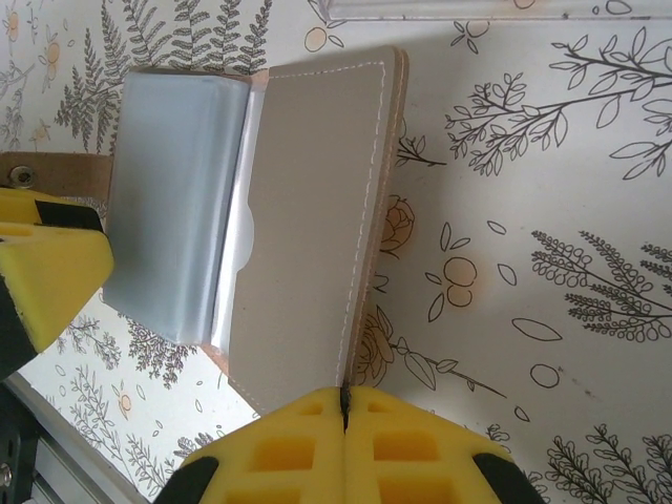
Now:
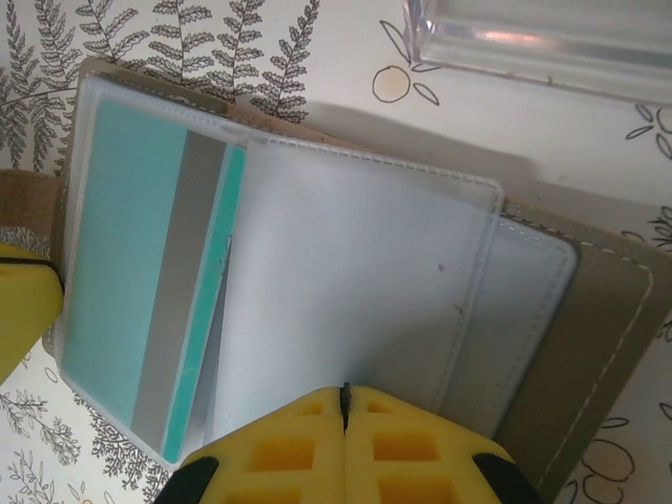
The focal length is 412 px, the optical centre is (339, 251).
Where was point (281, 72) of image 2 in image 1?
[251, 45]
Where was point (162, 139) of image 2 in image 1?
[173, 93]
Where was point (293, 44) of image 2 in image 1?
[258, 25]
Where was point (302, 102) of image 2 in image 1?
[264, 62]
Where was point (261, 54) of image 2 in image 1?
[239, 35]
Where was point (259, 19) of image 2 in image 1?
[238, 13]
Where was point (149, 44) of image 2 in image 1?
[172, 42]
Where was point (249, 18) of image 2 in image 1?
[232, 13]
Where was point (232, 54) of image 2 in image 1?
[222, 39]
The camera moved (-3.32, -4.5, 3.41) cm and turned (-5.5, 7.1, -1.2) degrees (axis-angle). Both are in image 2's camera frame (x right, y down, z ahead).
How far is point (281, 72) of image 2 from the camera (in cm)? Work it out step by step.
Same point in image 1: (251, 45)
Lens distortion: small
With the camera's turn undone = (251, 45) rotated by (5.5, -7.1, 1.2) degrees = (194, -18)
Parallax in y = -18 - 72 = -90 px
Pixels from centre = -18 - 251 = -269 px
Depth = (focal length * move down - pixels from centre * move ahead) / parallax = (412 * (-4.5) - (-269) * 3.41) / (-90) = (-1854 - (-917.29)) / (-90) = -936.71 / (-90) = 10.4 cm
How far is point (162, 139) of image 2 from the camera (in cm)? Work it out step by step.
Same point in image 1: (173, 93)
Lens distortion: small
With the camera's turn undone = (173, 93) rotated by (5.5, -7.1, 1.2) degrees = (105, 30)
Parallax in y = 30 - 139 = -109 px
Pixels from centre = 30 - 251 = -221 px
Depth = (focal length * move down - pixels from centre * move ahead) / parallax = (412 * (-4.5) - (-221) * 3.41) / (-109) = (-1854 - (-753.61)) / (-109) = -1100.39 / (-109) = 10.1 cm
